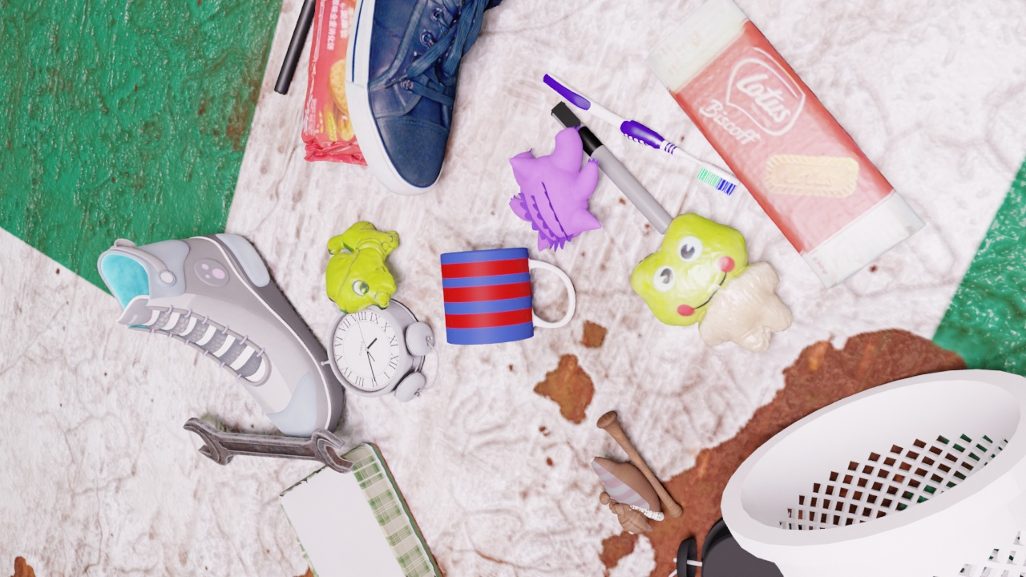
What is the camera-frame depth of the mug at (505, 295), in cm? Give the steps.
Edges: (443, 295), (575, 295)
Physical size across the line of sight ≈ 11.2 cm
Size in the image = 575 − 443 = 132 px
Focal length ≈ 740 px
Depth = focal length × physical size ÷ size in the image = 740 × 11.2 ÷ 132 = 62.8 cm
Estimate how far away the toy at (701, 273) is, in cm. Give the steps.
Edges: (664, 231), (769, 342)
Physical size across the line of sight ≈ 11.6 cm
Size in the image = √((769 − 664)² + (342 − 231)²) = 153 px
Depth = focal length × physical size ÷ size in the image = 740 × 11.6 ÷ 153 = 56.1 cm
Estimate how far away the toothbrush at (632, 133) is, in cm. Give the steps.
Edges: (543, 81), (736, 187)
Physical size across the line of sight ≈ 17.6 cm
Size in the image = √((736 − 543)² + (187 − 81)²) = 220 px
Depth = focal length × physical size ÷ size in the image = 740 × 17.6 ÷ 220 = 59.2 cm
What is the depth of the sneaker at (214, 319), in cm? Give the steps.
Edges: (101, 253), (341, 417)
Physical size across the line of sight ≈ 27.9 cm
Size in the image = √((341 − 101)² + (417 − 253)²) = 291 px
Depth = focal length × physical size ÷ size in the image = 740 × 27.9 ÷ 291 = 70.9 cm
